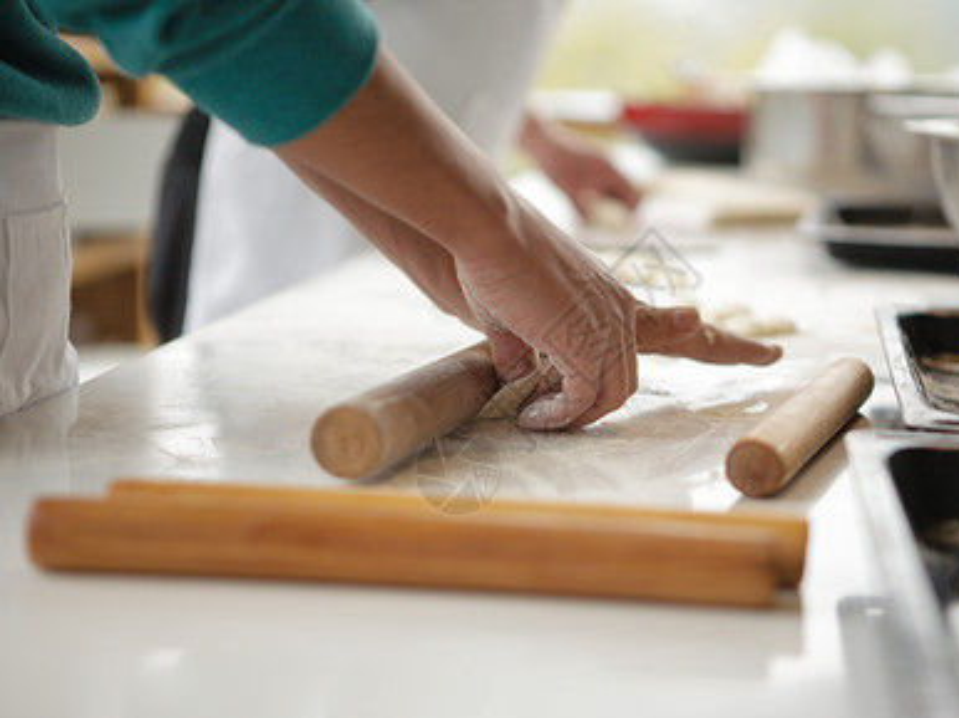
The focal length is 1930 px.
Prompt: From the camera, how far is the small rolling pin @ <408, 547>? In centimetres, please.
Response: 99.3 cm

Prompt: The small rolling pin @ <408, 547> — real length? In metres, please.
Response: 0.383 m

